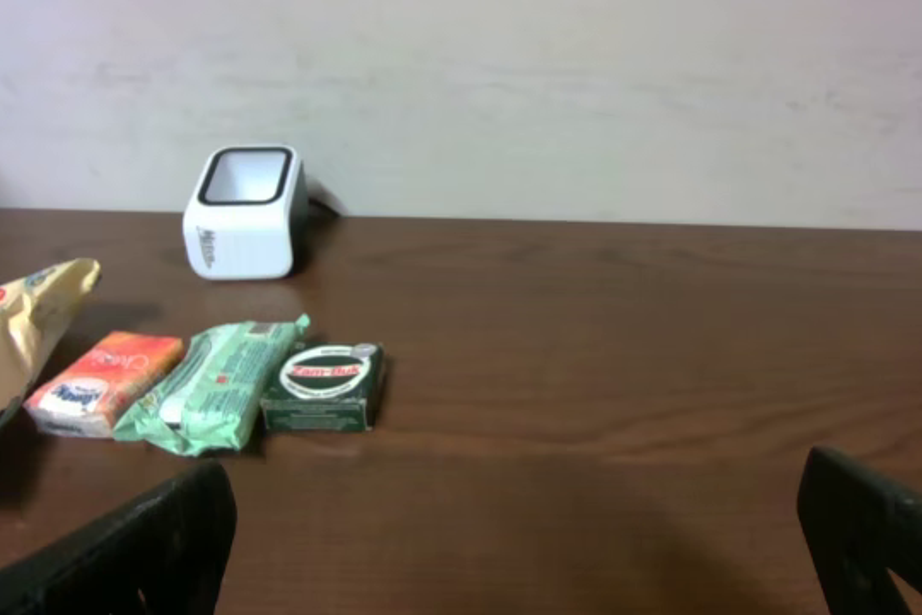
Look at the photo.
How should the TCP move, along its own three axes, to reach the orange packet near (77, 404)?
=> 24.4 cm left; 10.8 cm down; 18.5 cm forward
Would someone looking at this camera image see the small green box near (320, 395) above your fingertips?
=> Yes
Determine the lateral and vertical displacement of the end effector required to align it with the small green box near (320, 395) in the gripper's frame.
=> 11.1 cm left; 11.2 cm down
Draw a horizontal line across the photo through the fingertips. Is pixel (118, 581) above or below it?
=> Below
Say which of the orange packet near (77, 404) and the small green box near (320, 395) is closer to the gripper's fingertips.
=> The small green box
